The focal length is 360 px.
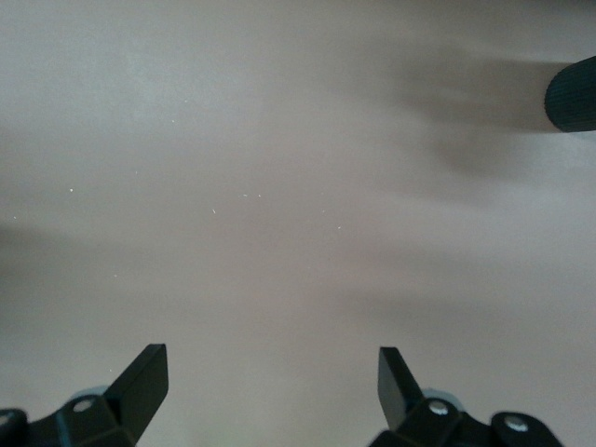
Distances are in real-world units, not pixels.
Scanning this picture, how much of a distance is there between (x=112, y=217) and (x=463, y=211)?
0.54m

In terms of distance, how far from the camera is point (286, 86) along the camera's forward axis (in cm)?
51.5

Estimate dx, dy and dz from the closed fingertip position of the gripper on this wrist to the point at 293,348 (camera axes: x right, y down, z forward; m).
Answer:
(0.000, 0.145, 0.431)

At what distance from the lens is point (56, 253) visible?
0.56 meters

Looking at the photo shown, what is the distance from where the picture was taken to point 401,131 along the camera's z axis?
0.53 m

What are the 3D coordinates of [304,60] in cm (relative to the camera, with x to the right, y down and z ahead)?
(0.5, -23.2, 50.8)

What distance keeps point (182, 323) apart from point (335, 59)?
47.0 cm

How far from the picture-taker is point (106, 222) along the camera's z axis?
55.4 centimetres

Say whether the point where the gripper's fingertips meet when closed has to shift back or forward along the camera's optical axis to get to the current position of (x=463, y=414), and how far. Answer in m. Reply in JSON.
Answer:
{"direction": "back", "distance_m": 0.061}

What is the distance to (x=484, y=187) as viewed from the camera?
0.54 meters

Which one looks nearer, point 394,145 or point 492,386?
point 394,145

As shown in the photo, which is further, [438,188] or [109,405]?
[438,188]

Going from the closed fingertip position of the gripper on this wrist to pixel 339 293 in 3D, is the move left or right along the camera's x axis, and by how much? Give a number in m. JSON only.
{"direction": "right", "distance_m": 0.073}

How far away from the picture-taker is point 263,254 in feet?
1.85

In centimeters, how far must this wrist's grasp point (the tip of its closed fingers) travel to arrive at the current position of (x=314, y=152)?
40.6

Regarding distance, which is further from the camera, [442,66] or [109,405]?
[442,66]

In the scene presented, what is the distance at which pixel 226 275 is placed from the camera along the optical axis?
0.57 meters

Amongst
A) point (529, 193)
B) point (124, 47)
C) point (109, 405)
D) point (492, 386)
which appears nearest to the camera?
point (109, 405)

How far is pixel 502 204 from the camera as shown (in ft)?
1.79

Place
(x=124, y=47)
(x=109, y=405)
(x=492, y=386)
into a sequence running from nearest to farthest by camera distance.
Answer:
(x=109, y=405)
(x=124, y=47)
(x=492, y=386)

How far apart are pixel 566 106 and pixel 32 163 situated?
2.492 ft

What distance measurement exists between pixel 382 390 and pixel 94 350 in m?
0.61

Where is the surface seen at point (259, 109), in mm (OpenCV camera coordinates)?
(-59, -167, 521)

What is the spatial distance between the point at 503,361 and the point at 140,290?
61.0 centimetres

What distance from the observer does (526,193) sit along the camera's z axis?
543 mm

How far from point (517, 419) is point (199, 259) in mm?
516

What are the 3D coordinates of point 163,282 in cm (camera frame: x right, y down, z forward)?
(-21.8, 9.2, 57.3)
